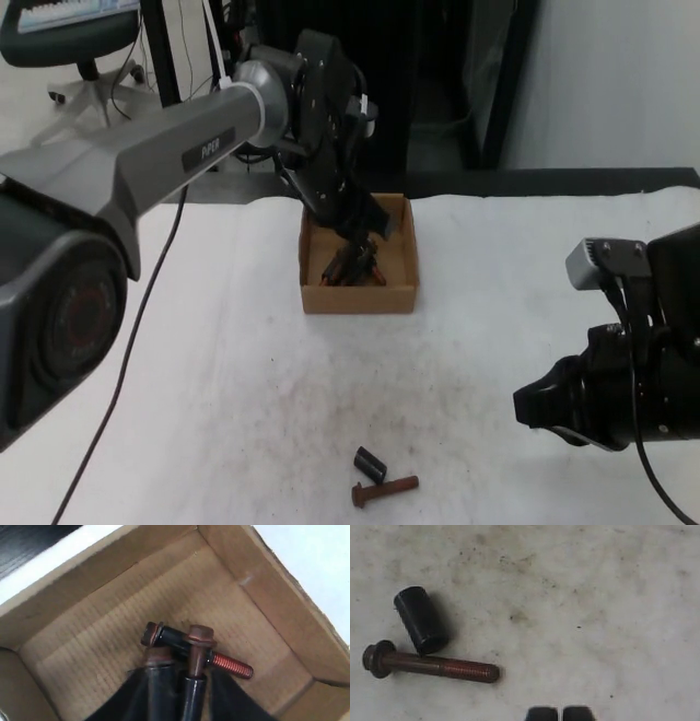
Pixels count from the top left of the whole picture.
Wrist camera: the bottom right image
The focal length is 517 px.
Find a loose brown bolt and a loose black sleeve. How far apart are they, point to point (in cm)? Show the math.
Loose brown bolt: pixel (429, 666), depth ≈ 26.6 cm
Loose black sleeve: pixel (419, 618), depth ≈ 27.1 cm
Difference across the image ≈ 2.5 cm
Depth difference = 27.1 − 26.6 = 0.5 cm
Total distance = √(difference across the image² + depth difference²) = √(2.5² + 0.5²) = 2.5 cm
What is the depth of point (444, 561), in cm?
29.2
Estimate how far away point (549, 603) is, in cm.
26.2
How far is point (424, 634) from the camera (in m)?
0.267
